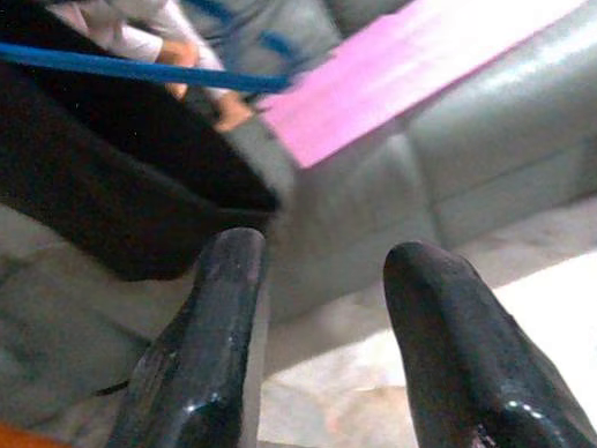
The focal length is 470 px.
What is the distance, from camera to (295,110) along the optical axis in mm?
932

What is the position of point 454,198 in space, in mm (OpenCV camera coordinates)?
(283, -47, 849)

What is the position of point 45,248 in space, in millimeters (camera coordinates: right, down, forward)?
(-441, 44, 800)

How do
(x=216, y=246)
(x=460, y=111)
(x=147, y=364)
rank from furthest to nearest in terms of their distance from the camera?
(x=460, y=111) → (x=216, y=246) → (x=147, y=364)

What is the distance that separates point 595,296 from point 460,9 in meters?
0.603

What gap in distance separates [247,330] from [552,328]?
0.905 metres

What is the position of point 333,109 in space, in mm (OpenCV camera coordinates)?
(63, -212, 865)

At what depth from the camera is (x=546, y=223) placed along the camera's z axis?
967mm

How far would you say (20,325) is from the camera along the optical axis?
90.8cm

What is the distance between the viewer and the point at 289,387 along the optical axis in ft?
3.177

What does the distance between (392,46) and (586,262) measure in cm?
56.3

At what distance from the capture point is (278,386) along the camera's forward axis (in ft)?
3.214

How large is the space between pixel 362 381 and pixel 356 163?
43.2cm

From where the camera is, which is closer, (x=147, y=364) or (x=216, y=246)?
(x=147, y=364)

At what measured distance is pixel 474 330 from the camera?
0.064m

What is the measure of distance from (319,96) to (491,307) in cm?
89.8

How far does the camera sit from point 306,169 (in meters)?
0.768

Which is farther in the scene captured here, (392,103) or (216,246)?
(392,103)

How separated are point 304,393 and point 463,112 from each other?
0.617m

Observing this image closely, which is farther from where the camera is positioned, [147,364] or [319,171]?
[319,171]

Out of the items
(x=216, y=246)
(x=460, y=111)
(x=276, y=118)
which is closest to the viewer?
(x=216, y=246)

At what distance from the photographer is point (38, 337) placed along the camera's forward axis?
0.934 metres

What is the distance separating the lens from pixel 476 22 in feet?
2.819
